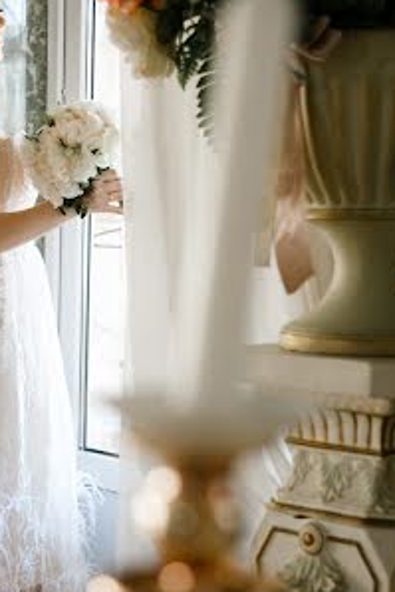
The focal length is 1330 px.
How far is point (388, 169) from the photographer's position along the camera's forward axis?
4.93ft

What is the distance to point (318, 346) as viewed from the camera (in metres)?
1.53

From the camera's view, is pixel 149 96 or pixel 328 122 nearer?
pixel 328 122

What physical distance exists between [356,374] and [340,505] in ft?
0.57

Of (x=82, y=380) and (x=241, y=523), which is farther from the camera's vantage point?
(x=82, y=380)

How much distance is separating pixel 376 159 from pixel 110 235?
2055 mm

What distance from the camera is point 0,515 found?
301cm

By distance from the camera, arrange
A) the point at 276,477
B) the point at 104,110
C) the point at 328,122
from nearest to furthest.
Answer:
the point at 328,122, the point at 276,477, the point at 104,110

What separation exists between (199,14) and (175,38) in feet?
0.21

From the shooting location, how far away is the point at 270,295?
224 cm

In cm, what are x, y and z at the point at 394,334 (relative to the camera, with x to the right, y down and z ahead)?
(22, 4, 153)

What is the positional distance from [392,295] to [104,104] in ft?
6.30

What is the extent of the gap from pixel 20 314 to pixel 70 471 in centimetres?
39

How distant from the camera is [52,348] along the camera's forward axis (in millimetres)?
3171

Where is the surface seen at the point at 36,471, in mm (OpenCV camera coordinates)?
(-374, 408, 3084)

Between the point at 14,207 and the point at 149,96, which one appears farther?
the point at 14,207

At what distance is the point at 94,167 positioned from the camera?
116 inches

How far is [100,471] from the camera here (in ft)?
11.6

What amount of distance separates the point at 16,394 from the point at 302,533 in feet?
5.20

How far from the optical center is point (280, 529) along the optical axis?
5.22 ft

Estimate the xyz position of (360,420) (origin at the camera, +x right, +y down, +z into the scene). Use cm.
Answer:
(19, 14, 152)

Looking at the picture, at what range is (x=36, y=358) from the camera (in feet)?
10.2

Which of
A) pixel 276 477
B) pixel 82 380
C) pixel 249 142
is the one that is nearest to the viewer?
pixel 249 142
